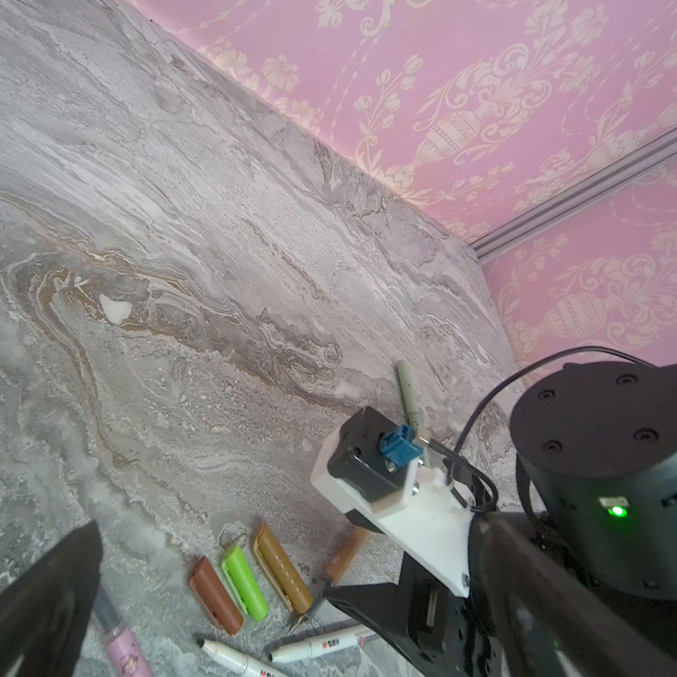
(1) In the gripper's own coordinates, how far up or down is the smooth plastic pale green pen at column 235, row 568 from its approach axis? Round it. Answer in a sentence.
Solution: For the arm to point straight at the smooth plastic pale green pen at column 235, row 568, its up/down shift in gripper coordinates is 15 cm down.
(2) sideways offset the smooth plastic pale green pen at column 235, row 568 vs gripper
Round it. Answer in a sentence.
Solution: The lateral offset of the smooth plastic pale green pen at column 235, row 568 from the gripper fingertips is 3 cm to the left.
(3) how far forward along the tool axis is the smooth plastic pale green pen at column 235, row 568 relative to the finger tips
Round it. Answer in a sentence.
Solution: The smooth plastic pale green pen at column 235, row 568 lies ahead of the gripper tips, along the gripper axis, by 9 cm.
